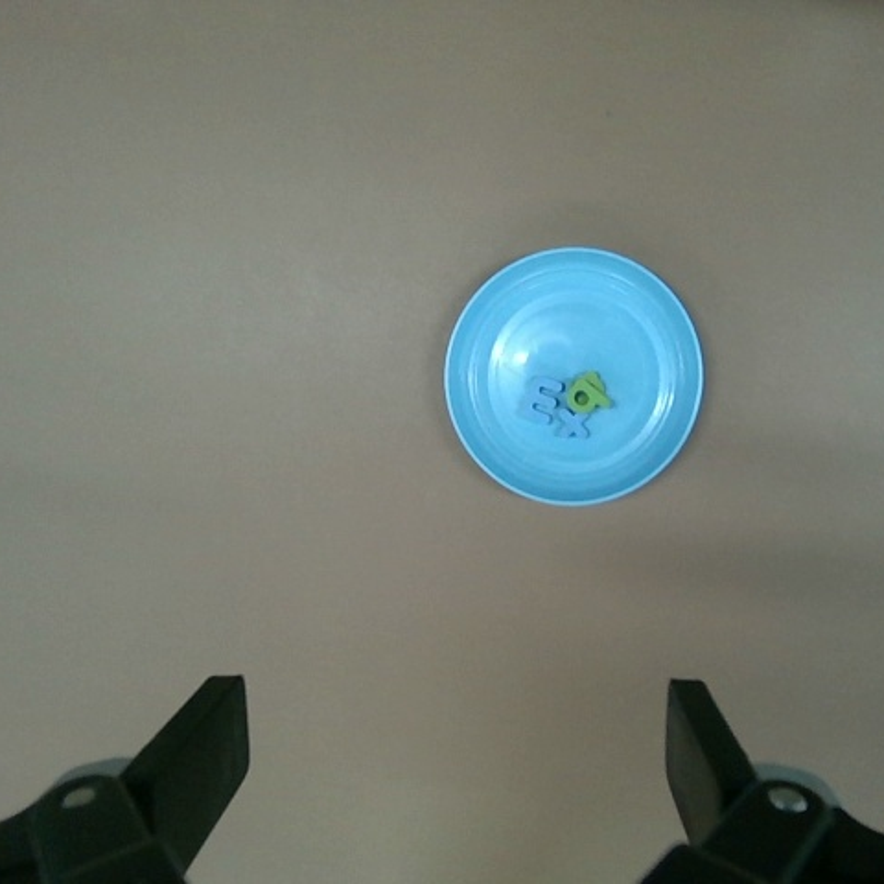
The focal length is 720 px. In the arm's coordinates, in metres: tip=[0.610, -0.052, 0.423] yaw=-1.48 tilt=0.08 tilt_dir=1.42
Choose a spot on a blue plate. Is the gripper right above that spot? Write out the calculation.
Blue plate: pixel (575, 363)
Where the gripper would land: (527, 492)
Error right in the image ≈ 0.039 m
Error up in the image ≈ 0.102 m
Image right, in the arm's axes = (cos(yaw), sin(yaw)) = (cos(-1.48), sin(-1.48)) = (0.091, -0.996)
Image up, in the arm's axes = (-sin(yaw), cos(yaw)) = (0.996, 0.091)
Move = error right * image right + error up * image up = 0.039 * (0.091, -0.996) + 0.102 * (0.996, 0.091) = (0.105, -0.030) m
Target = tip + move = (0.610, -0.052) + (0.105, -0.030) = (0.715, -0.082) m
Distance to move = sqrt(0.105^2 + (-0.030)^2) = 0.109 m
Lined up (within 0.02 m)? 0.109 >= 0.02, so no
